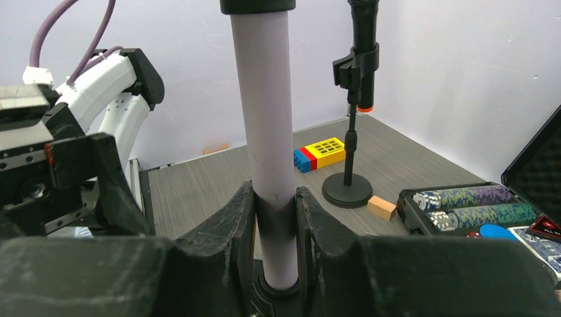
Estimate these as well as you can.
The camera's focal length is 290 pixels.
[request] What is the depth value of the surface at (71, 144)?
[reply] ~29.1 cm
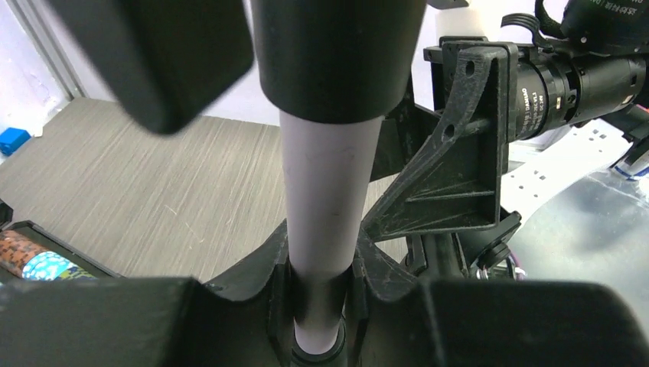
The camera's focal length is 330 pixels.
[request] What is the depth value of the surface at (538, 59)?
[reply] ~21.1 cm
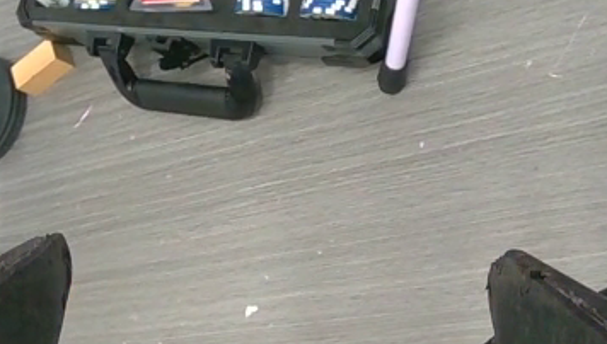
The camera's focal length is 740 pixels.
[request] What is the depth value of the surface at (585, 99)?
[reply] ~46.2 cm
